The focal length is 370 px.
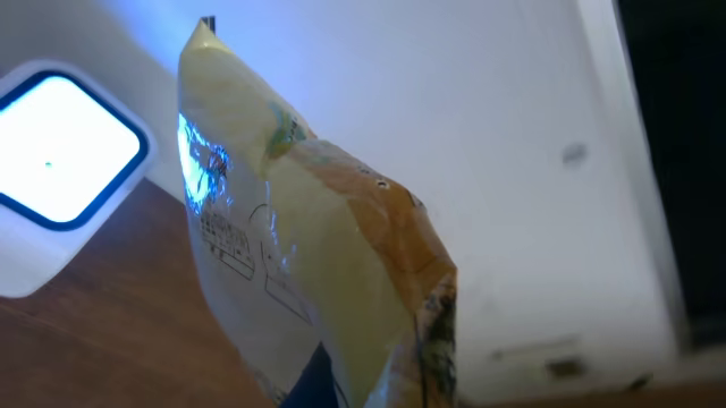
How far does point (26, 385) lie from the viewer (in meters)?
0.230

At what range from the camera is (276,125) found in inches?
4.08

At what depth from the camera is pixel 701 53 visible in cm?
25.3

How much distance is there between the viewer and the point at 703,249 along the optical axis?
1.309 ft

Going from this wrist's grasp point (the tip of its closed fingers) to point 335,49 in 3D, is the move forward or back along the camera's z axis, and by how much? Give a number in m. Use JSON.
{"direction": "forward", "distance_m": 0.163}

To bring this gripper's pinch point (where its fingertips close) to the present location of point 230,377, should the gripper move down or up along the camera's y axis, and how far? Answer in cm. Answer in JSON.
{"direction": "down", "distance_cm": 13.1}

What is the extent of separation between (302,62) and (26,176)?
18.3cm

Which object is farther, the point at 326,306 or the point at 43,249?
the point at 43,249

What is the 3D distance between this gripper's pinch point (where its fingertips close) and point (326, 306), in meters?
0.024

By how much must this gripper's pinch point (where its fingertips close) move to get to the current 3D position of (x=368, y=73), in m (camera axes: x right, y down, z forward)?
(0.006, -0.129, 0.174)

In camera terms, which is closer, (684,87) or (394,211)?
(394,211)

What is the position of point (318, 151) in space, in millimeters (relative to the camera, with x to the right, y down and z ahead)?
(-11, -14, 99)

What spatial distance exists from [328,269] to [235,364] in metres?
0.335

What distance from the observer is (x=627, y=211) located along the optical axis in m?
0.345

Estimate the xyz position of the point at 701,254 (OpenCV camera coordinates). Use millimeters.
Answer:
(377, 57, 402)

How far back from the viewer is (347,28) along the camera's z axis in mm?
247

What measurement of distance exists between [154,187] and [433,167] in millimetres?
267

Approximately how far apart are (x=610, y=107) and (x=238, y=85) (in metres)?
0.277

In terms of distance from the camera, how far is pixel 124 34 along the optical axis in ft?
0.851

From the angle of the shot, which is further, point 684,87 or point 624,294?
point 624,294

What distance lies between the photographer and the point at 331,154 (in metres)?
0.098

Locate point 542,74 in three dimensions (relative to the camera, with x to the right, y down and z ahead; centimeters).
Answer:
(13.0, -9.1, 25.9)

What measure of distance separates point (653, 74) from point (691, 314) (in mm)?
365

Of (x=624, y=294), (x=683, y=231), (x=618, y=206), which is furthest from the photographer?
(x=624, y=294)

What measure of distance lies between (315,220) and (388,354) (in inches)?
1.23

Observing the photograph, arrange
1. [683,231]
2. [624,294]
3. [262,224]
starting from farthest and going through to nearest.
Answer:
[624,294]
[683,231]
[262,224]

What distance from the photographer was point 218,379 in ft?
1.098
